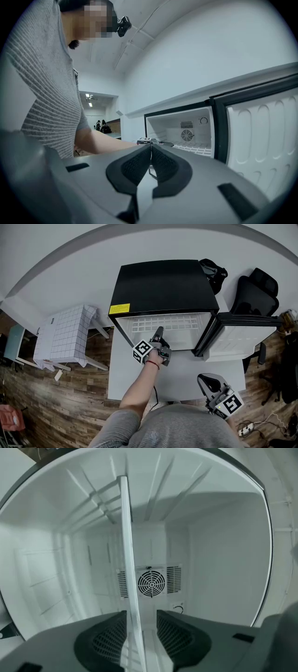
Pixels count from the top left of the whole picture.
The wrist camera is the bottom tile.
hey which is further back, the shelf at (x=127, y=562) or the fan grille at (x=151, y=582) The fan grille.
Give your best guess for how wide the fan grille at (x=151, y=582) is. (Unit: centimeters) 8.2 cm.
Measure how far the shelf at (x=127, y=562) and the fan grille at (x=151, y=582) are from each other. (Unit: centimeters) 19.3 cm.
